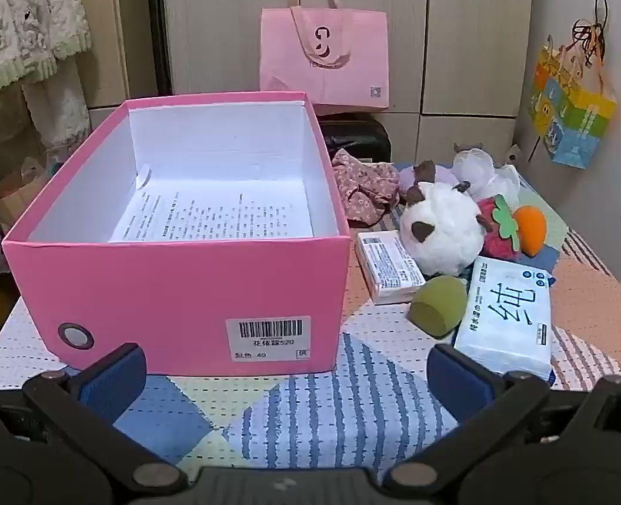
camera range to the surface at <236, 425>: 24.9 cm
measured depth of the surface at <561, 213>: 106.6 cm
line length the surface at <160, 45> to the surface at <250, 355>: 106.4 cm
the surface at <50, 386> vs the surface at <527, 324> closest: The surface at <50, 386>
farther target (the surface at <160, 45>, the surface at <250, 355>): The surface at <160, 45>
true distance the surface at <50, 386> to the surface at <561, 213>: 124.6 cm
the surface at <506, 286> z-depth: 33.7 cm
